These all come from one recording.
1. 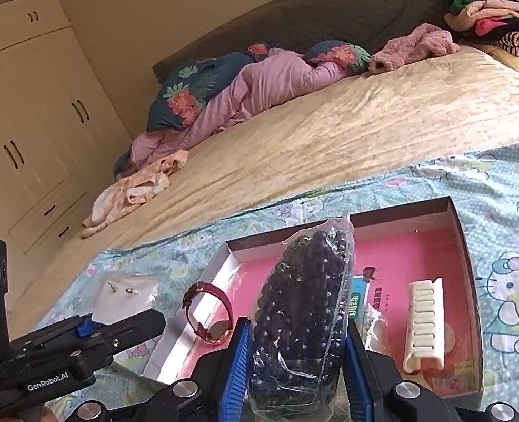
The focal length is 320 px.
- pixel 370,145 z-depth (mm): 614
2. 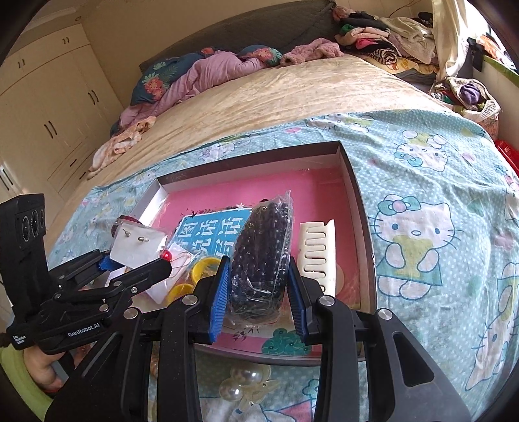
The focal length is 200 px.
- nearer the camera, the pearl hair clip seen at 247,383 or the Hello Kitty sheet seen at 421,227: pearl hair clip
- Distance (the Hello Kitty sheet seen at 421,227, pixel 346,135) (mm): 197
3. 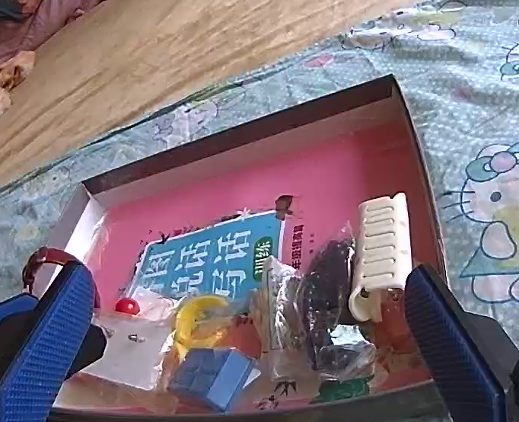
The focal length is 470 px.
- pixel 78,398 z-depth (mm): 279
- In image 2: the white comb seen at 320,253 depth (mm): 126
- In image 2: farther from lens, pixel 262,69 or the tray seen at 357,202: pixel 262,69
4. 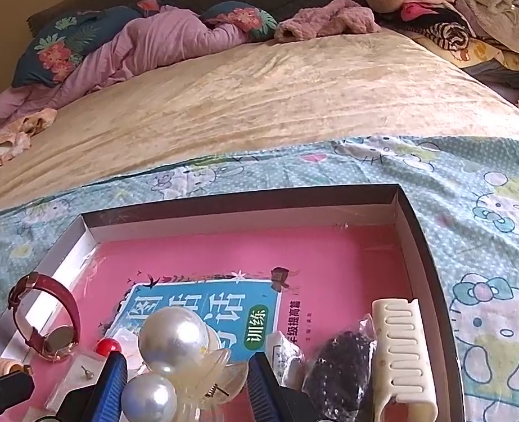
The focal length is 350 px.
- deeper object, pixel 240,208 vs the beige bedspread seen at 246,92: beige bedspread seen at 246,92
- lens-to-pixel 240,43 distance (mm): 1351
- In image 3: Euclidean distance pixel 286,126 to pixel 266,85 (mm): 116
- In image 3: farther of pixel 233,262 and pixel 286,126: pixel 286,126
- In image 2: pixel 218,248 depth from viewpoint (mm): 205
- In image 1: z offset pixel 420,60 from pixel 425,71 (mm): 195
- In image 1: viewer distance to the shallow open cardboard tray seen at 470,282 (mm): 210
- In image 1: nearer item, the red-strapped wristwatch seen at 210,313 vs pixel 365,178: red-strapped wristwatch seen at 210,313
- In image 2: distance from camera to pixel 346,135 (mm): 280
